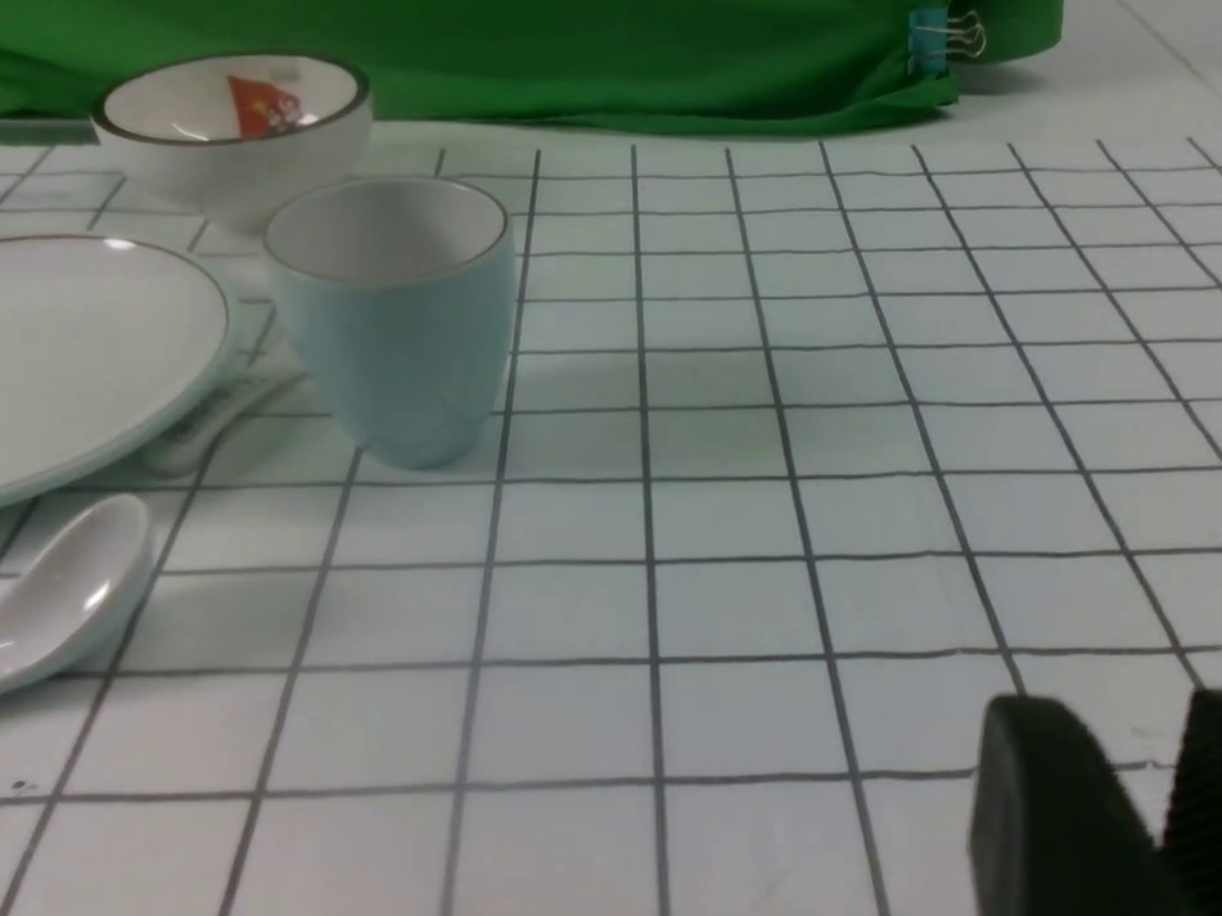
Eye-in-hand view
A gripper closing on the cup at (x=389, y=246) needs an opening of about 67mm.
